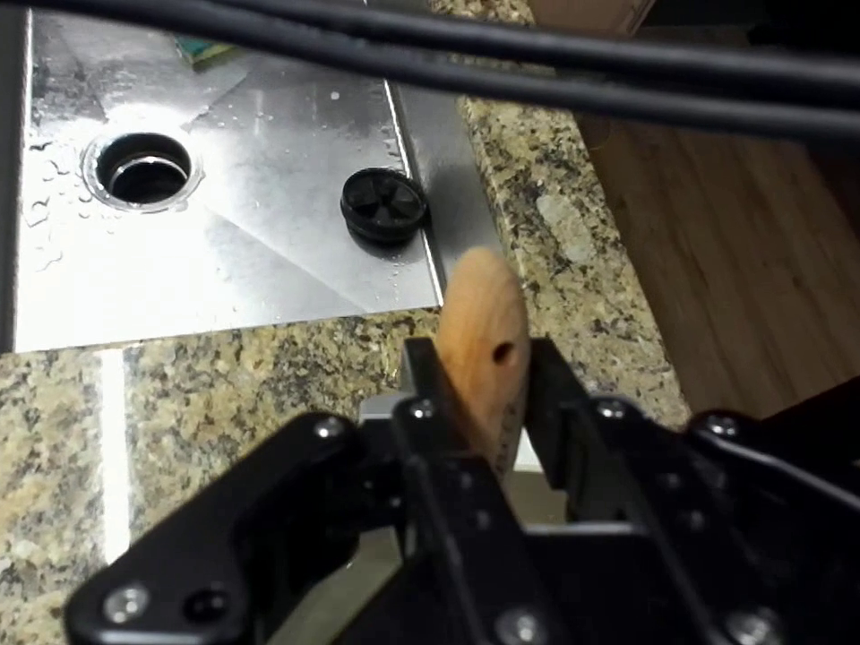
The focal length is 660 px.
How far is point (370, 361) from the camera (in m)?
0.43
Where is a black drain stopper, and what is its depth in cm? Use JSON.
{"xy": [382, 195], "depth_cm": 64.9}
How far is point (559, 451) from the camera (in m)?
0.14
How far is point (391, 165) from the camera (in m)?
0.70
